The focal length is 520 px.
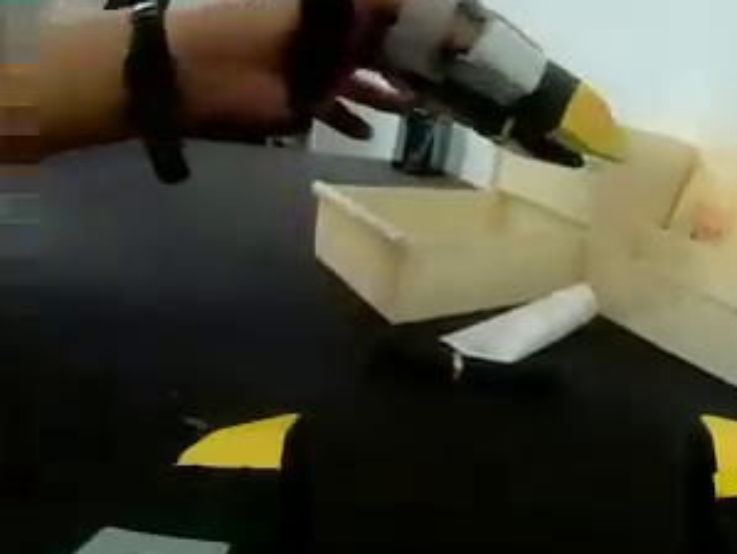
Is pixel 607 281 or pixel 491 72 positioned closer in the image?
pixel 491 72

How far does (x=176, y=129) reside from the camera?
0.648ft

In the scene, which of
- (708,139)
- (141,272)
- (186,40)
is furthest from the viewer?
(708,139)

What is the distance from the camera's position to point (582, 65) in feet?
1.988

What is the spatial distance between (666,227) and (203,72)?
41.7cm

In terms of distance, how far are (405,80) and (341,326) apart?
14.9 centimetres

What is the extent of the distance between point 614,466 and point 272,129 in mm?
212

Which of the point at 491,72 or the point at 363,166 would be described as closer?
the point at 491,72

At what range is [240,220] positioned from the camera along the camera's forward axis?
0.465 metres

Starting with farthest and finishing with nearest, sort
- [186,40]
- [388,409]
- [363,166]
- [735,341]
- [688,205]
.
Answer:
1. [363,166]
2. [688,205]
3. [735,341]
4. [388,409]
5. [186,40]

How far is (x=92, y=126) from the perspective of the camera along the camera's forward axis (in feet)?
0.637

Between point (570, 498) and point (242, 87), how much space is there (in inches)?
8.25

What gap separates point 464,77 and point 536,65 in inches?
1.22

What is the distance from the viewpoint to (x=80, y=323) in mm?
250

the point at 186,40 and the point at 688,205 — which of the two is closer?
the point at 186,40

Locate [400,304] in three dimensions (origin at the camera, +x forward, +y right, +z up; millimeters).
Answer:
(324, 19, -17)

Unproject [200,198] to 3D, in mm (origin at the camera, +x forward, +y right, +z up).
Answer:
(509, -173, 72)

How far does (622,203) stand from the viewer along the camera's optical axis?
0.387 meters

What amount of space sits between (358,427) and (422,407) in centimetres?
3.7

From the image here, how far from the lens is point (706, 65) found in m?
0.444

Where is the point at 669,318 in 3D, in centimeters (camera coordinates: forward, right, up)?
(31.9, 20.5, -3.6)

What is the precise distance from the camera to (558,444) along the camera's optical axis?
0.723 feet

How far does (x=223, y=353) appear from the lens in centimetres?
26.0
